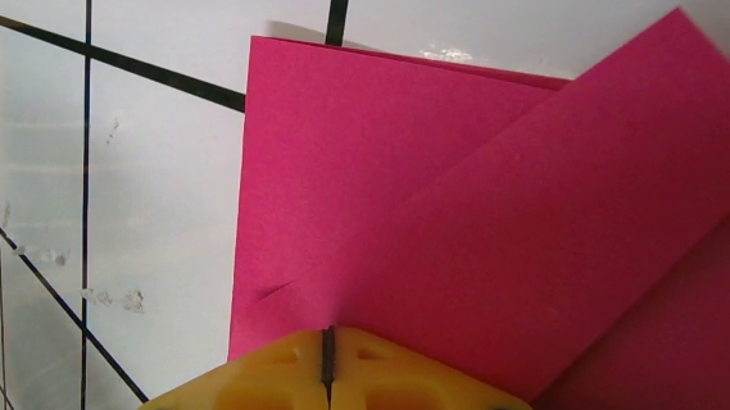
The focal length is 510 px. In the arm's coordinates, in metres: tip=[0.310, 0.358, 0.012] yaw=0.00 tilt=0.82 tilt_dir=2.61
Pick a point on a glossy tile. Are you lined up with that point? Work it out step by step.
Glossy tile: pixel (163, 151)
Spot straight below the gripper: (341, 352)
Error right in the image ≈ -0.058 m
Error up in the image ≈ 0.037 m
Image right, in the arm's axes = (cos(yaw), sin(yaw)) = (cos(0.00), sin(0.00)) = (1.000, 0.000)
Image up, in the arm's axes = (-sin(yaw), cos(yaw)) = (0.000, 1.000)
Move = error right × image right + error up × image up = -0.058 × (1.000, 0.000) + 0.037 × (0.000, 1.000) = (-0.058, 0.037) m
Goal = tip + move = (0.310, 0.358) + (-0.058, 0.037) = (0.252, 0.395) m
Distance to move = √((-0.058)² + 0.037²) = 0.069 m
Lined up (within 0.02 m)? 0.069 ≥ 0.02, so no
